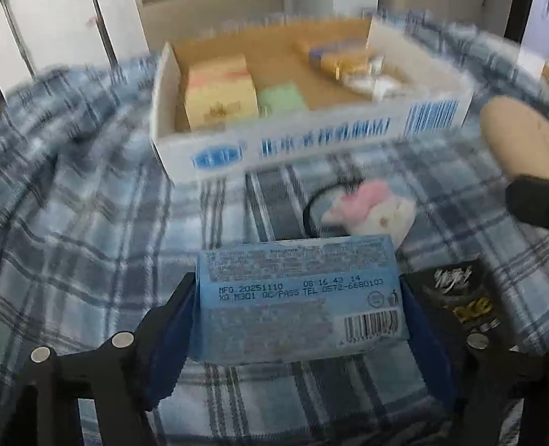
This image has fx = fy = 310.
The distance from the camera to the point at (153, 353) is 8 centimeters.
The depth of the point at (413, 375) is 13 centimeters.
The point at (169, 222) and the point at (427, 88) sit about 25 centimeters from each other.
The point at (167, 269) has a depth from the camera of 17 centimeters.
